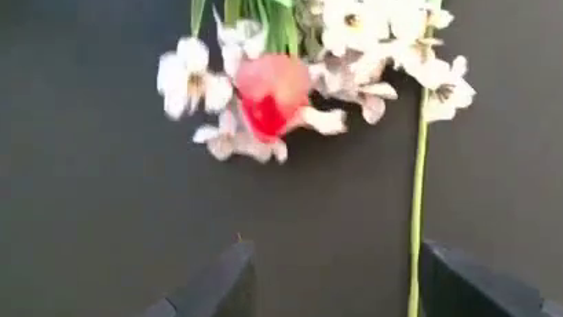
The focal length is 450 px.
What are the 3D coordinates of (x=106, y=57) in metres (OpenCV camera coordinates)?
(-0.115, -0.066, 0.304)

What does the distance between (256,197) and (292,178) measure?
0.075ft

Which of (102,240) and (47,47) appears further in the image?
(47,47)

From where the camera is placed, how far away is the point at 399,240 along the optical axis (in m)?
0.228

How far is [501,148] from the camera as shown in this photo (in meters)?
0.232

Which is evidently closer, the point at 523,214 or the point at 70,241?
the point at 523,214

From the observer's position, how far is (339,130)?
0.241 m

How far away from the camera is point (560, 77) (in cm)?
23.7

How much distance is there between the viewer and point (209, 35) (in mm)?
291

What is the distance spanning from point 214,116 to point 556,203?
0.194 meters

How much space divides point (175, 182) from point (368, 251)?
0.118 m

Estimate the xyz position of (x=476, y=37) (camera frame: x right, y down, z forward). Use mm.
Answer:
(113, -69, 255)

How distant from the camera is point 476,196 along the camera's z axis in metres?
0.227

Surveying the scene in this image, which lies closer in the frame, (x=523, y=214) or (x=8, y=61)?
(x=523, y=214)

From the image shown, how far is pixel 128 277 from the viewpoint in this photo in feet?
0.827

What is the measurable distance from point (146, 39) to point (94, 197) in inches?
4.26

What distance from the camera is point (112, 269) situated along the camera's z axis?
0.256 metres
